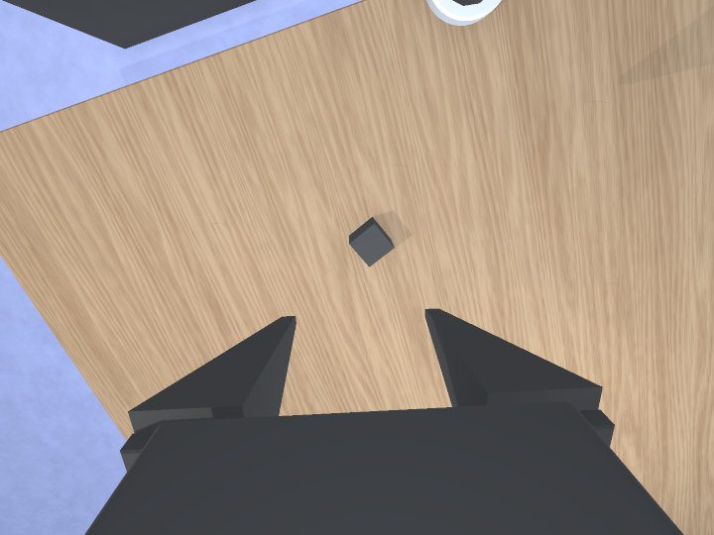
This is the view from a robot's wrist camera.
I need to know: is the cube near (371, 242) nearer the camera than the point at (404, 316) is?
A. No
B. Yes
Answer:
B
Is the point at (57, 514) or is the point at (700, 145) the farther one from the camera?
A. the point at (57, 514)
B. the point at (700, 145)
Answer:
A
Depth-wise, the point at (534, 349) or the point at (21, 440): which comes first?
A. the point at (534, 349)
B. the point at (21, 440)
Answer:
A
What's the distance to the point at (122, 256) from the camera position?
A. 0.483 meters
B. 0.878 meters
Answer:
A
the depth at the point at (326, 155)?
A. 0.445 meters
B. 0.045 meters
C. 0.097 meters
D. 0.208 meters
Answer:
A
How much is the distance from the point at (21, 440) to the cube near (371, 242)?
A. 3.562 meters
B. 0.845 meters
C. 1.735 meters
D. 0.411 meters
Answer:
C
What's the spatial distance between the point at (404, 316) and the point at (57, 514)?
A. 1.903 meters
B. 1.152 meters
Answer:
A
